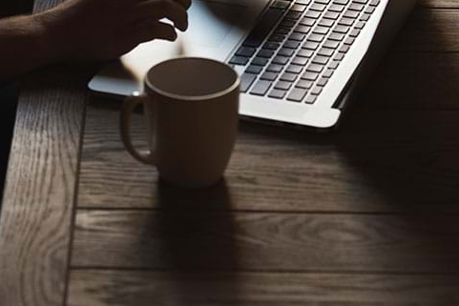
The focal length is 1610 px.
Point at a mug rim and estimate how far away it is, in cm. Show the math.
Location: (193, 96)
Edge pixels: (143, 80), (239, 83)
Size in pixels = √((239 - 143)² + (83 - 80)²) = 96 px
True size ≈ 8.1 cm
Depth = focal length · true size / size in pixels = 1610 · 8.1 / 96 = 135.8 cm
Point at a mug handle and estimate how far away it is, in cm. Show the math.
Location: (126, 127)
Edge pixels: (129, 95), (138, 161)
Size in pixels = √((138 - 129)² + (161 - 95)²) = 67 px
True size ≈ 5.8 cm
Depth = focal length · true size / size in pixels = 1610 · 5.8 / 67 = 139.4 cm
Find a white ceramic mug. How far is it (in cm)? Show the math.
Location: (187, 119)
Edge pixels: (181, 186), (192, 57)
Size in pixels = √((192 - 181)² + (186 - 57)²) = 129 px
True size ≈ 11.1 cm
Depth = focal length · true size / size in pixels = 1610 · 11.1 / 129 = 138.5 cm
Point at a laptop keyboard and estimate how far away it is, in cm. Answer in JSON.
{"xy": [302, 39], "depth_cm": 163.8}
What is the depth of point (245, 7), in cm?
171.4
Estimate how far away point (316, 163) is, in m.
1.446
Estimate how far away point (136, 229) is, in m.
1.366
